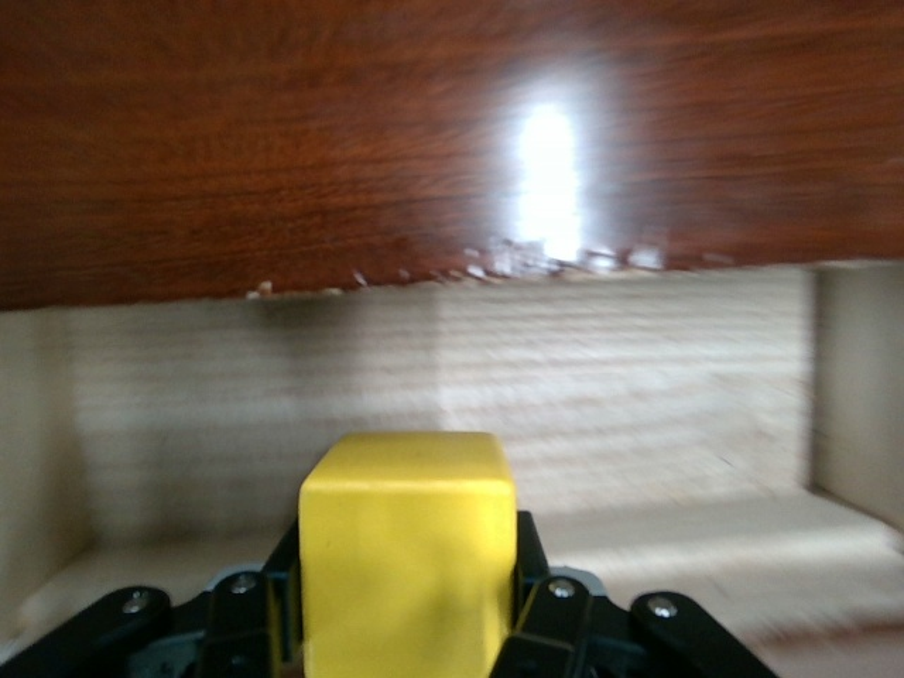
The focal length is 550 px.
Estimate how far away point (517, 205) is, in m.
0.129
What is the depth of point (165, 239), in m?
0.122
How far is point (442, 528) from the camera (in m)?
0.127
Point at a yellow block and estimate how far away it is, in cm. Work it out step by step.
Pixel: (406, 514)
Opposite edges: (301, 555), (514, 555)
Size in the image = 514 - 301 = 213 px
Physical size ~ 5.0 cm
Distance from the camera = focal length * physical size / size in the image = 550 * 5.0 / 213 = 12.9 cm
